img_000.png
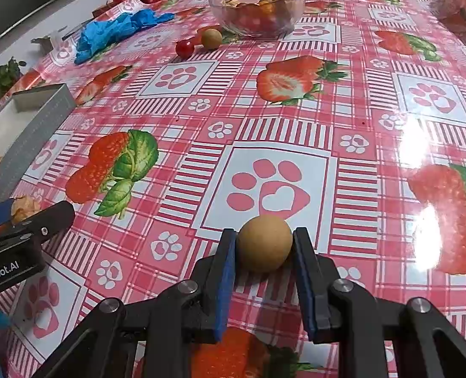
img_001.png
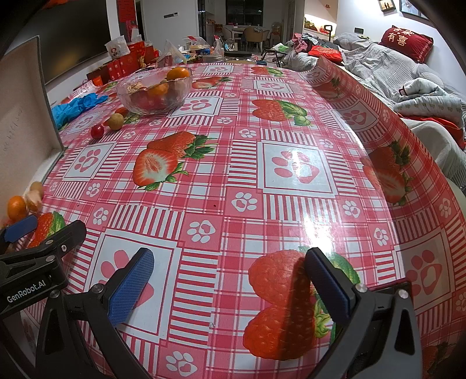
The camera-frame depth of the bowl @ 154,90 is 0.199 m.
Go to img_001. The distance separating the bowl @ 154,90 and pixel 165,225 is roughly 0.191 m.
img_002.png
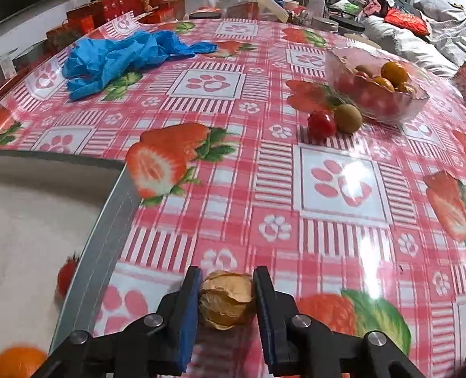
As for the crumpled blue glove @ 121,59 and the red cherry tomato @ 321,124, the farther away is the crumpled blue glove.
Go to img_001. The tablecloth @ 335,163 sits 0.167 m from the camera.
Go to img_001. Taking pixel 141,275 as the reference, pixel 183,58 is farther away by 0.423 m.
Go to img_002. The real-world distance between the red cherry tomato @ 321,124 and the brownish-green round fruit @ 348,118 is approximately 0.032 m.
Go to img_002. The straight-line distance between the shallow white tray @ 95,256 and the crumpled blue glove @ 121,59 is 0.254 m.
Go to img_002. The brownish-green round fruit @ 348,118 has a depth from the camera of 0.200 m.
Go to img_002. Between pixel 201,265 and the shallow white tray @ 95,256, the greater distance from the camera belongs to pixel 201,265.
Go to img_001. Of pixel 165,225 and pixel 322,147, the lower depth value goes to pixel 165,225.
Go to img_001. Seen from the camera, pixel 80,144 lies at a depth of 0.209 m.
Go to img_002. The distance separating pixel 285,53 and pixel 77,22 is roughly 1.585 m.
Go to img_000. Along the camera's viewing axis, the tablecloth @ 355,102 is 0.182 m out.
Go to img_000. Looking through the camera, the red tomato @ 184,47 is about 0.273 m away.
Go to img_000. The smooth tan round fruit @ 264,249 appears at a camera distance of 0.108 m.
